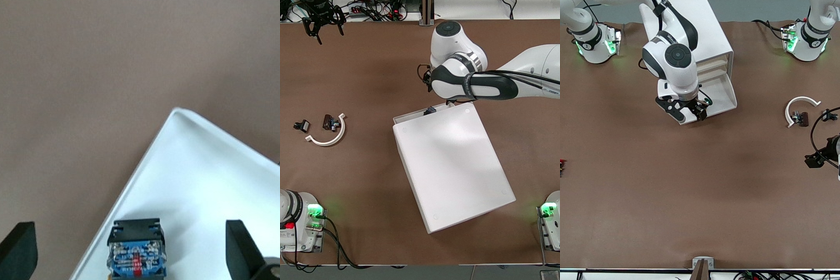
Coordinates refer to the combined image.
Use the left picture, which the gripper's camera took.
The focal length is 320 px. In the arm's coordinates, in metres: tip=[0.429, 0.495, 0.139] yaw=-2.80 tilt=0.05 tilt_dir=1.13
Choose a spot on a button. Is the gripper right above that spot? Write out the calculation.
Button: pixel (138, 258)
Where the gripper would land: (138, 181)
Offset right in the image ≈ 0.000 m
Offset up in the image ≈ -0.040 m
Image right, in the arm's axes = (cos(yaw), sin(yaw)) = (cos(-2.80), sin(-2.80)) = (-0.942, -0.335)
Image up, in the arm's axes = (-sin(yaw), cos(yaw)) = (0.335, -0.942)
Move = offset right · image right + offset up · image up = 0.000 · (-0.942, -0.335) + (-0.040) · (0.335, -0.942) = (-0.013, 0.038) m
Goal = tip + move = (0.429, 0.495) + (-0.013, 0.038) = (0.416, 0.533) m
Length of the move = √((-0.013)² + 0.038²) = 0.040 m
Lined up (within 0.02 m)? 0.040 ≥ 0.02, so no
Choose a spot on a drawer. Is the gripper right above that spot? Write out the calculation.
Drawer: pixel (233, 183)
Where the gripper would land: (138, 181)
Offset right in the image ≈ 0.066 m
Offset up in the image ≈ -0.003 m
Image right, in the arm's axes = (cos(yaw), sin(yaw)) = (cos(-2.80), sin(-2.80)) = (-0.942, -0.335)
Image up, in the arm's axes = (-sin(yaw), cos(yaw)) = (0.335, -0.942)
Move = offset right · image right + offset up · image up = 0.066 · (-0.942, -0.335) + (-0.003) · (0.335, -0.942) = (-0.063, -0.019) m
Goal = tip + move = (0.429, 0.495) + (-0.063, -0.019) = (0.366, 0.476) m
Length of the move = √((-0.063)² + (-0.019)²) = 0.066 m
Lined up (within 0.02 m)? 0.066 ≥ 0.02, so no
